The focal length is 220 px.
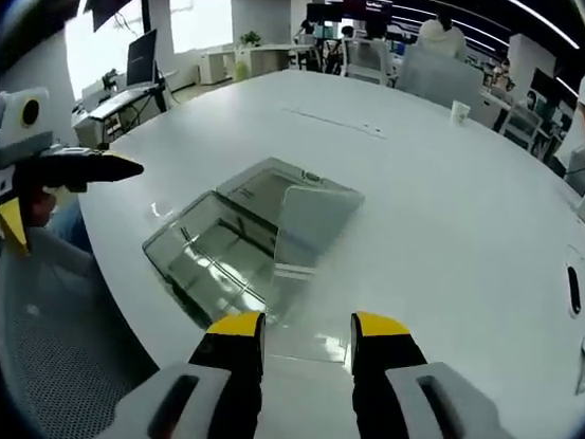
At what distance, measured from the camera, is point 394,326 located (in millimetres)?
83

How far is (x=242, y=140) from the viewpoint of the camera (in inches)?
18.11

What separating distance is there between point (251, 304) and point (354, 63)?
94.19 inches

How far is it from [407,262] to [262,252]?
178 mm

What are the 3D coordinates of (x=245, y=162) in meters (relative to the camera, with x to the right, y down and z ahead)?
(-0.086, -0.105, 0.395)

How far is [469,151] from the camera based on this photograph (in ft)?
1.493

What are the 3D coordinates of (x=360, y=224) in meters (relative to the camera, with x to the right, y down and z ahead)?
(0.090, 0.007, 0.289)

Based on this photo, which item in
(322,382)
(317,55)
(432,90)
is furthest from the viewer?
(317,55)

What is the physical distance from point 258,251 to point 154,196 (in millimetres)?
232

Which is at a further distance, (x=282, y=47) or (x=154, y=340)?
(x=282, y=47)

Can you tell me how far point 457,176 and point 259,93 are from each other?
696mm

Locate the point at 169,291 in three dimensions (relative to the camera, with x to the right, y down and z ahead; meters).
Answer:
(-0.144, 0.085, 0.224)

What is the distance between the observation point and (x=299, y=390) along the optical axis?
15.7 centimetres

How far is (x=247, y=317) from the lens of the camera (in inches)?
3.77

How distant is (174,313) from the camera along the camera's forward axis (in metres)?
0.206

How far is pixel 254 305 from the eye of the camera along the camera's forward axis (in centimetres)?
21.7

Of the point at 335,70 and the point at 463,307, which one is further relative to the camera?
the point at 335,70

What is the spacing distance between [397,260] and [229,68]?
494.5 centimetres

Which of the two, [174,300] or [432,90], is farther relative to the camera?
[432,90]

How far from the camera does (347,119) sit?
536mm

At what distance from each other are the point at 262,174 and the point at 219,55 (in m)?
4.787

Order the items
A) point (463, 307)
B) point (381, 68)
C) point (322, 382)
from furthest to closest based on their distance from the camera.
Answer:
point (381, 68), point (463, 307), point (322, 382)

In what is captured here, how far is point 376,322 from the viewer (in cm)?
9.0
